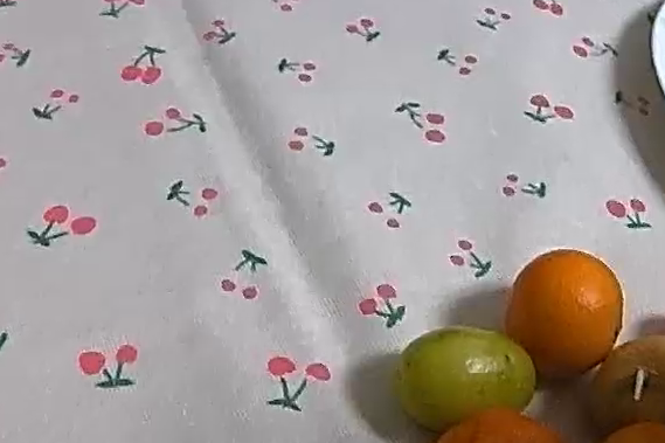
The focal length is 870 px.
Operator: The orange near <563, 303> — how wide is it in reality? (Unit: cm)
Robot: Roughly 2.8 centimetres.
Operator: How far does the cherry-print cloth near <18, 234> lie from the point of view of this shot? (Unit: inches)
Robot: Roughly 8.2 inches.
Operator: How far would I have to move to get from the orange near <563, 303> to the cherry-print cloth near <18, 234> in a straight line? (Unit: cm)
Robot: Roughly 13.9 centimetres.
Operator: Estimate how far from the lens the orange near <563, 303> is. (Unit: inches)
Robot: Roughly 7.8 inches.
